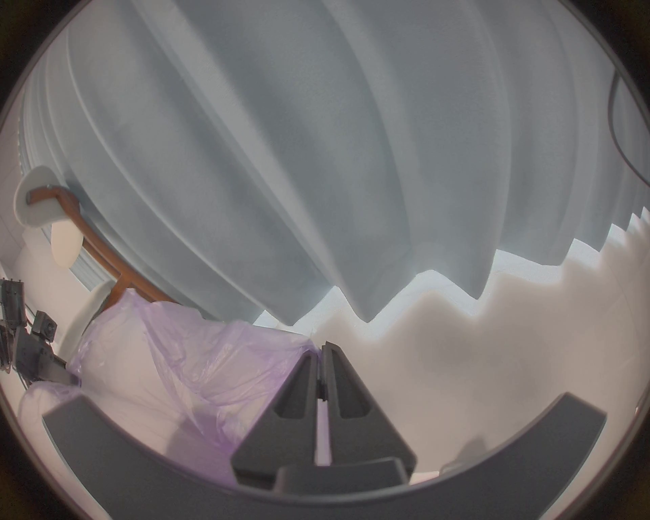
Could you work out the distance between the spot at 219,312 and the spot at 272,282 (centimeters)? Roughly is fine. 22 cm
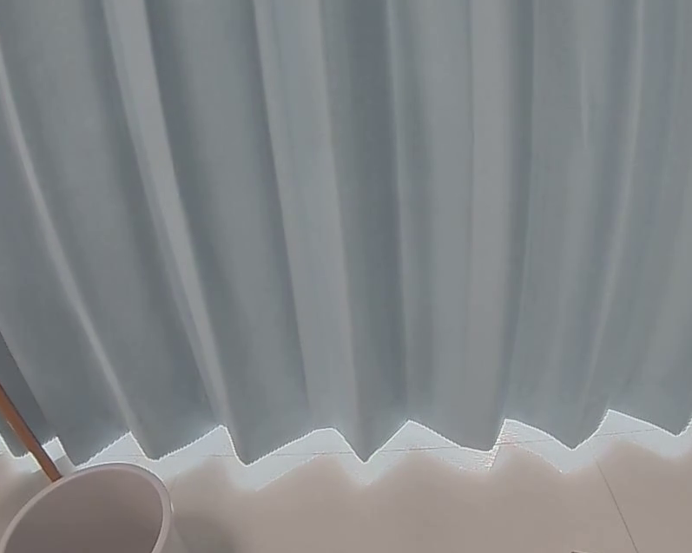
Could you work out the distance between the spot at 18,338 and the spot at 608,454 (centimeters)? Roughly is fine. 124 cm
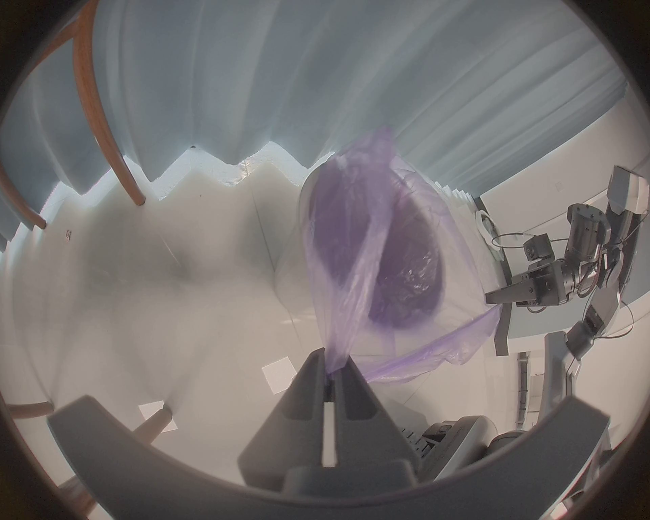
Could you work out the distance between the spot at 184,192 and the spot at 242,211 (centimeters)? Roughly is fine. 15 cm
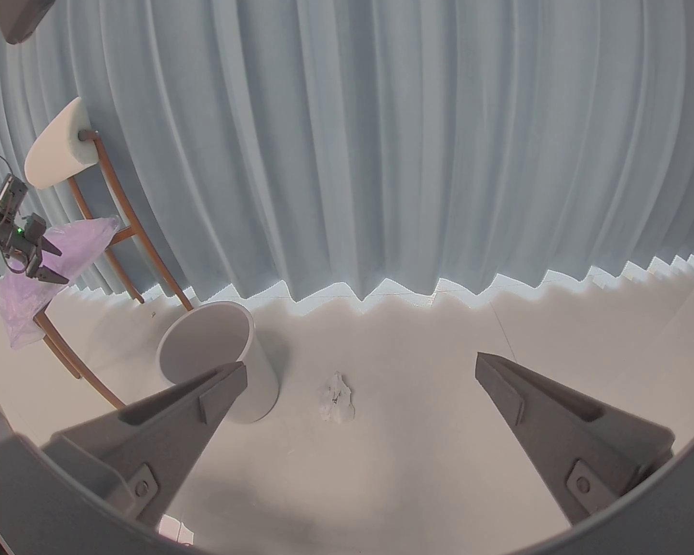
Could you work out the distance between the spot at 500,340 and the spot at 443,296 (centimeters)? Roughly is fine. 26 cm
